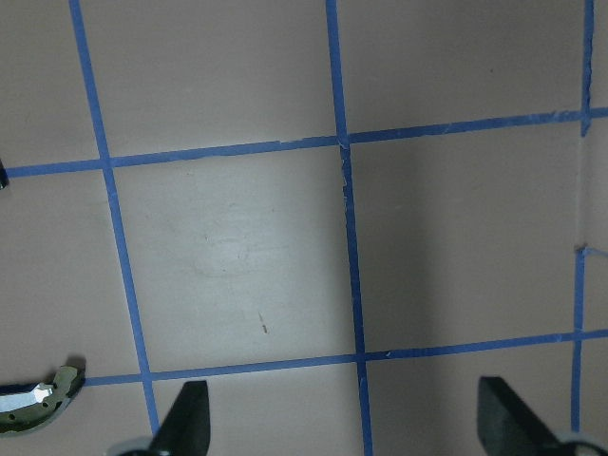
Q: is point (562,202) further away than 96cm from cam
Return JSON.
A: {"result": false}
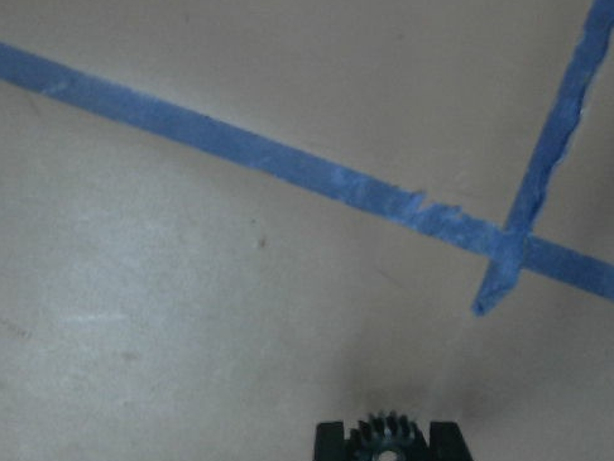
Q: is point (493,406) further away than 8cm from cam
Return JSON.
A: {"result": true}
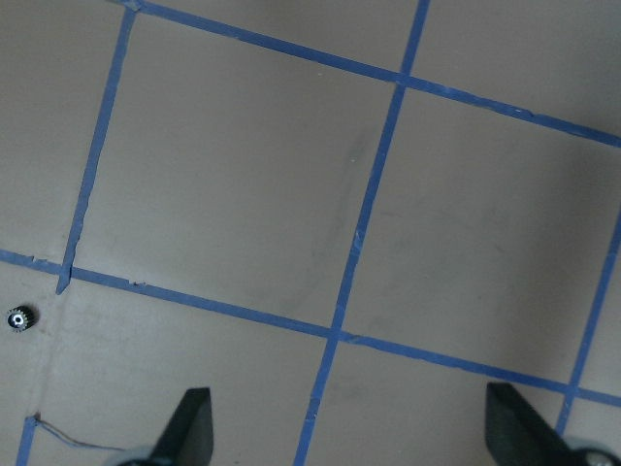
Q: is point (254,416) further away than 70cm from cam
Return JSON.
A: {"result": false}
